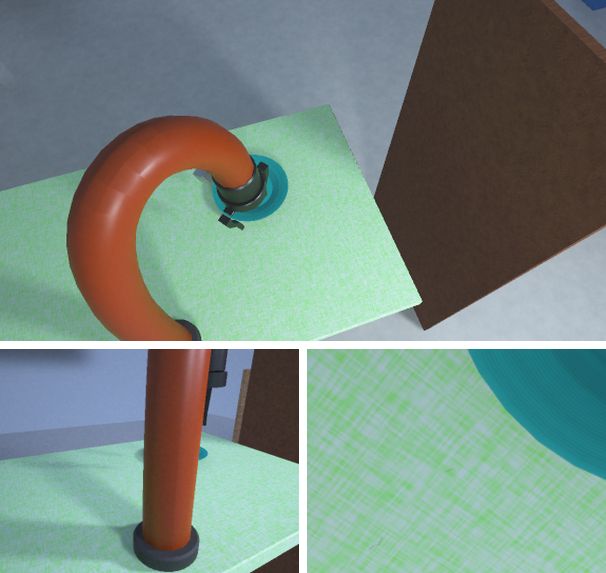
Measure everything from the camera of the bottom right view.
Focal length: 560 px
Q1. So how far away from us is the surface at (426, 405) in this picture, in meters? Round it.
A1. 0.20 m

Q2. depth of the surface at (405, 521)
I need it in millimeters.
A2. 217 mm

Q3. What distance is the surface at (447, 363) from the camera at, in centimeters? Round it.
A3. 19 cm

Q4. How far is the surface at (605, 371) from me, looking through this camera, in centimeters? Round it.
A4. 18 cm

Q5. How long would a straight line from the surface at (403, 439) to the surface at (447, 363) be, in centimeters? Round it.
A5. 3 cm

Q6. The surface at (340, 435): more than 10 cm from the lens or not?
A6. Yes

